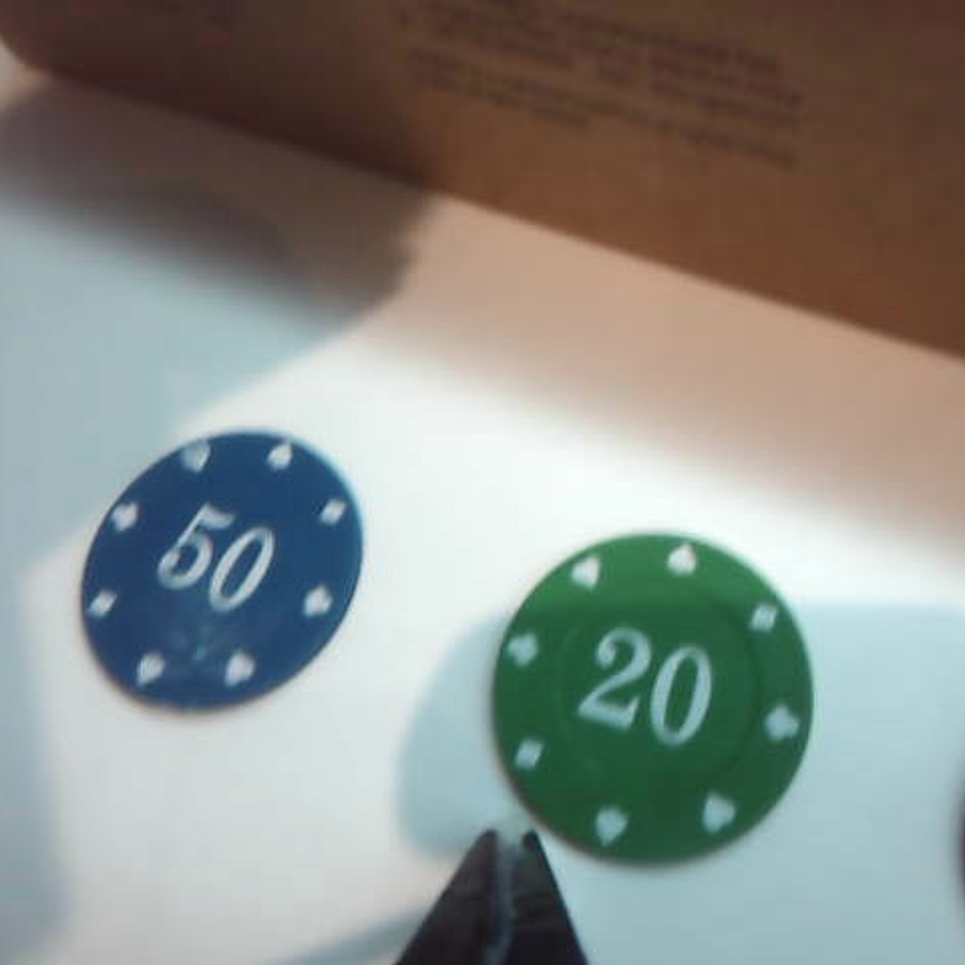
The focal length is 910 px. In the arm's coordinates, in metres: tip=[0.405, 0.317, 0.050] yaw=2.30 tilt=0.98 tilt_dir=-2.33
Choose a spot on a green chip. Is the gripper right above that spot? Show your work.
Green chip: pixel (654, 694)
Where the gripper would land: (529, 841)
Offset right in the image ≈ 0.014 m
Offset up in the image ≈ 0.017 m
Image right, in the arm's axes = (cos(yaw), sin(yaw)) = (cos(2.30), sin(2.30)) = (-0.666, 0.746)
Image up, in the arm's axes = (-sin(yaw), cos(yaw)) = (-0.746, -0.666)
Move = offset right × image right + offset up × image up = 0.014 × (-0.666, 0.746) + 0.017 × (-0.746, -0.666) = (-0.022, -0.001) m
Target = tip + move = (0.405, 0.317) + (-0.022, -0.001) = (0.383, 0.316) m
Length of the move = √((-0.022)² + (-0.001)²) = 0.022 m
Lined up (within 0.02 m)? 0.022 ≥ 0.02, so no
